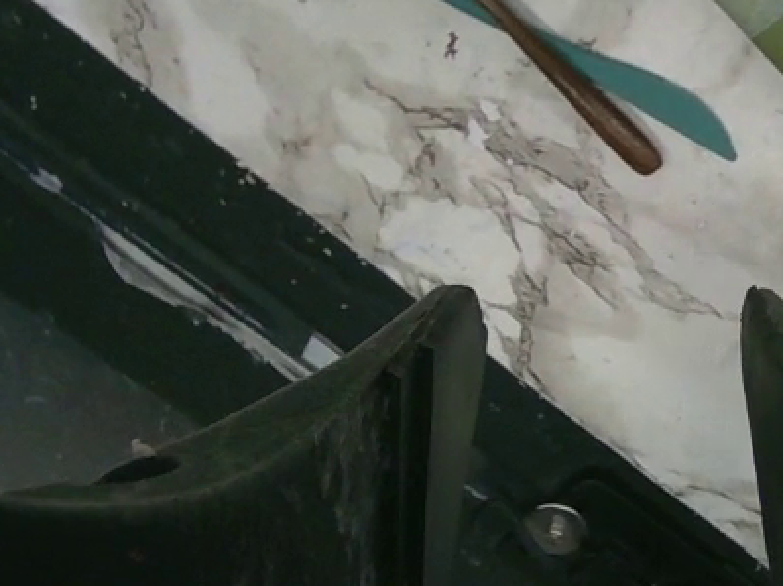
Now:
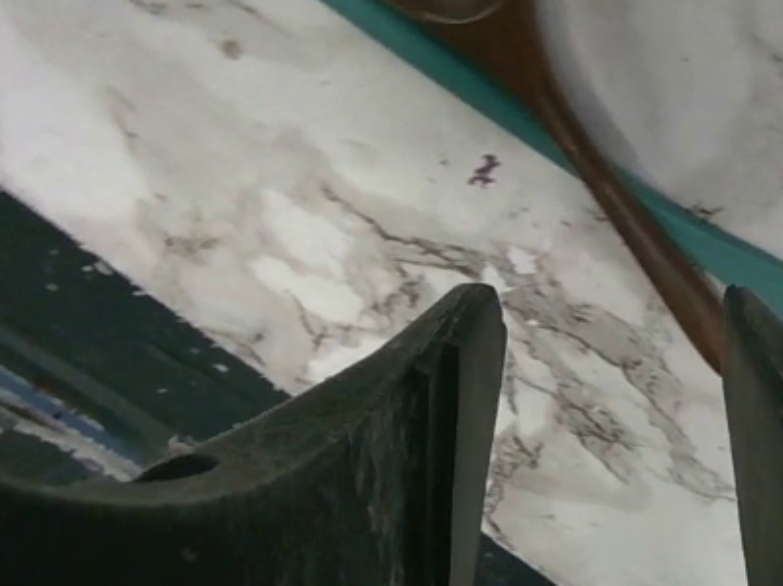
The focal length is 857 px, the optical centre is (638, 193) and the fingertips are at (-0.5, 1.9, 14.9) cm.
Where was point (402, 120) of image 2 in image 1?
[399, 20]
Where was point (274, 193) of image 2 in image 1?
[338, 92]
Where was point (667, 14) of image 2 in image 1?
out of view
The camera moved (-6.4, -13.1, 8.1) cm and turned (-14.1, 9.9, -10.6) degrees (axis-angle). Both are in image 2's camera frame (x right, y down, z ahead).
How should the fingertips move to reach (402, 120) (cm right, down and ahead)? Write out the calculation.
Match in image 1: (399, 20)
Lens distortion: small
Without the rotation = (399, 20) rotated by (14.1, -9.9, 10.6) degrees = (262, -301)
Parallax in y = -301 - 120 = -421 px
Pixels from centre = -301 - 193 = -494 px
Depth = (focal length * move down - pixels from centre * move ahead) / parallax = (857 * (-13.1) - (-494) * 8.1) / (-421) = (-11226.7 - (-4001.4)) / (-421) = -7225.3 / (-421) = 17.2 cm
Right of the camera = (x - centre x) * depth / focal length = (402 - 638) * 17.2 / 857 = -4.7 cm
Down from the camera = (y - centre y) * depth / focal length = (120 - 193) * 17.2 / 857 = -1.5 cm
From the fingertips = (right, down, depth) - fingertips = (-4.7, -1.5, 17.2) - (-0.5, 1.9, 14.9) = (-4.2, -3.4, 2.3) cm
Is that point where the fingertips would close? no
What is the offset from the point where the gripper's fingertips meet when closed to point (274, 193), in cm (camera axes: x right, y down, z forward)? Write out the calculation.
Match in image 1: (338, 92)
Lens distortion: small
Without the rotation = (338, 92) rotated by (14.1, -9.9, 10.6) degrees = (179, -230)
Parallax in y = -230 - 193 = -423 px
Pixels from centre = -230 - 193 = -423 px
Depth = (focal length * move down - pixels from centre * move ahead) / parallax = (857 * (-13.1) - (-423) * 8.1) / (-423) = (-11226.7 - (-3426.3)) / (-423) = -7800.4 / (-423) = 18.4 cm
Right of the camera = (x - centre x) * depth / focal length = (274 - 638) * 18.4 / 857 = -7.8 cm
Down from the camera = (y - centre y) * depth / focal length = (193 - 193) * 18.4 / 857 = 0.0 cm
From the fingertips = (right, down, depth) - fingertips = (-7.8, 0.0, 18.4) - (-0.5, 1.9, 14.9) = (-7.3, -1.9, 3.5) cm
Is that point where the fingertips would close? no
